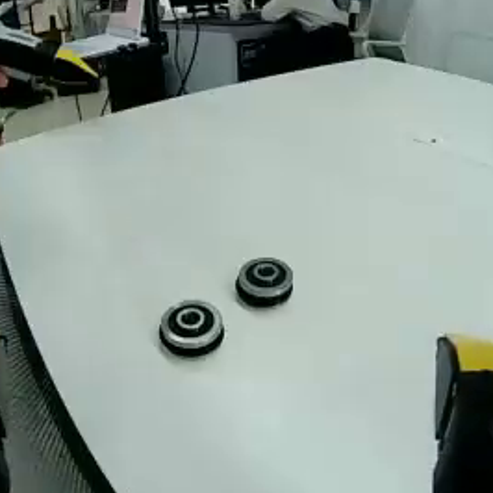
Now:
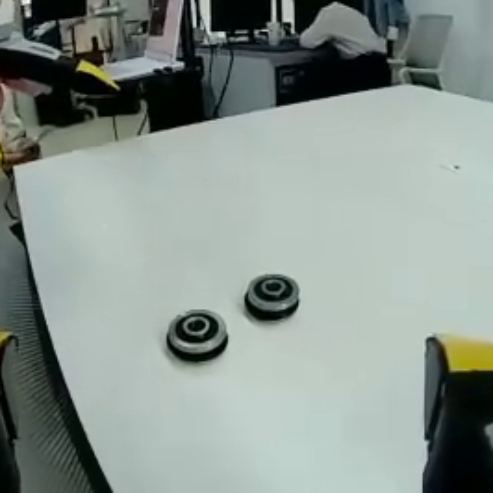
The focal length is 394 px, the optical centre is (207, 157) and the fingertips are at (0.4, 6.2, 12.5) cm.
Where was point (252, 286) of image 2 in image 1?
[244, 271]
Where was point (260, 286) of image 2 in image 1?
[252, 271]
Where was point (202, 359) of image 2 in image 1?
[199, 354]
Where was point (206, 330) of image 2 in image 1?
[201, 323]
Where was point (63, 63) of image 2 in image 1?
[43, 51]
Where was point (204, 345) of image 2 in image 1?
[200, 339]
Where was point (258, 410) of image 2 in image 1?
[263, 406]
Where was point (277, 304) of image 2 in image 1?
[270, 290]
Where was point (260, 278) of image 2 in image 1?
[251, 263]
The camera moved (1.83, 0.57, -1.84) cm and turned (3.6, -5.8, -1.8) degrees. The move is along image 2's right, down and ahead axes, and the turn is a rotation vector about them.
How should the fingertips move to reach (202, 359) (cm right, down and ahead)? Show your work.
Same point in image 1: (199, 354)
Lens distortion: large, but it mostly cancels out here
Corrected for the turn = (199, 354) rotated by (-3.6, 5.8, 1.8) degrees = (233, 387)
Disparity in x = 233 - 202 = 31 px
Pixels from centre = 233 - 207 = 26 px
Depth = (focal length * move right - pixels from centre * move ahead) / disparity = (394 * 1.83 - 26 * (-1.84)) / 31 = (721.02 - (-47.84)) / 31 = 768.86 / 31 = 24.8 cm
Right of the camera ~ -0.3 cm
Down from the camera ~ 14.1 cm
Offset = (right, down, depth) - fingertips = (-0.3, 14.1, 24.8) - (0.4, 6.2, 12.5) = (-0.7, 7.9, 12.3) cm
Between the fingers? no
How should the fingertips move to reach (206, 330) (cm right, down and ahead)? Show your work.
Same point in image 1: (201, 323)
Lens distortion: large, but it mostly cancels out here
Corrected for the turn = (201, 323) rotated by (-3.6, 5.8, 1.8) degrees = (236, 354)
Disparity in x = 236 - 206 = 30 px
Pixels from centre = 236 - 207 = 29 px
Depth = (focal length * move right - pixels from centre * move ahead) / disparity = (394 * 1.83 - 29 * (-1.84)) / 30 = (721.02 - (-53.36)) / 30 = 774.38 / 30 = 25.8 cm
Right of the camera ~ -0.1 cm
Down from the camera ~ 12.2 cm
Offset = (right, down, depth) - fingertips = (-0.1, 12.2, 25.8) - (0.4, 6.2, 12.5) = (-0.5, 6.0, 13.3) cm
Between the fingers? no
